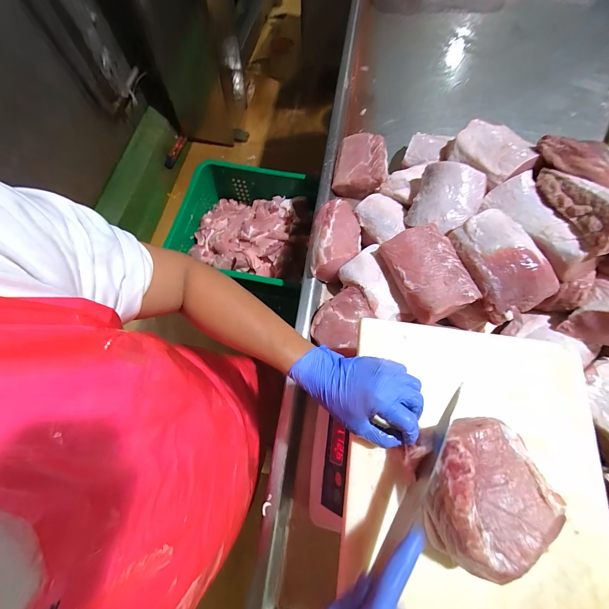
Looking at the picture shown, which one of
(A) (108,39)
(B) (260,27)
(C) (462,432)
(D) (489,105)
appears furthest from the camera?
(B) (260,27)

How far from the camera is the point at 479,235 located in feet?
1.626

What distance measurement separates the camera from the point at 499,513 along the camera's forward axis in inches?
10.50

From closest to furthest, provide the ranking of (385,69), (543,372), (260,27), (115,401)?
(115,401) < (543,372) < (385,69) < (260,27)

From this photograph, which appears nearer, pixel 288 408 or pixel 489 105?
pixel 288 408

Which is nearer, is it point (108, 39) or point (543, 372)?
point (543, 372)

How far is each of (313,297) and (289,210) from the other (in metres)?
0.352

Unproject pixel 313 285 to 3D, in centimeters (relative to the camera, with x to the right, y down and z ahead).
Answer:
(2.0, -4.0, 59.1)

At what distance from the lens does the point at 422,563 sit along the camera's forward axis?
31.2cm

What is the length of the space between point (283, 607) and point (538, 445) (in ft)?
1.468

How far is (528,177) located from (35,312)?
0.715 meters

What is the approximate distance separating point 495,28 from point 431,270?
2.957 ft

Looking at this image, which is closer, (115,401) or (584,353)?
(115,401)

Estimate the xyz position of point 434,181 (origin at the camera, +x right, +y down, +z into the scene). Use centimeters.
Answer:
(25.6, -24.2, 55.5)

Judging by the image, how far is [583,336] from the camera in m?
0.489

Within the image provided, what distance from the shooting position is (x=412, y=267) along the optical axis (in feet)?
1.687

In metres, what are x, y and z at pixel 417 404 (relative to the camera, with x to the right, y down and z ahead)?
(0.124, 0.110, 0.311)

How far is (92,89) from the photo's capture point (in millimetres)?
1242

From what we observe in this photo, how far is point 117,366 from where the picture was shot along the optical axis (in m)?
0.184

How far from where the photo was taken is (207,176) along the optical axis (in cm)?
82.7

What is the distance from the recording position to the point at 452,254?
0.516m

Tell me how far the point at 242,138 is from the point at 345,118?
1.223 metres

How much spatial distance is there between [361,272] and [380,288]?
49mm
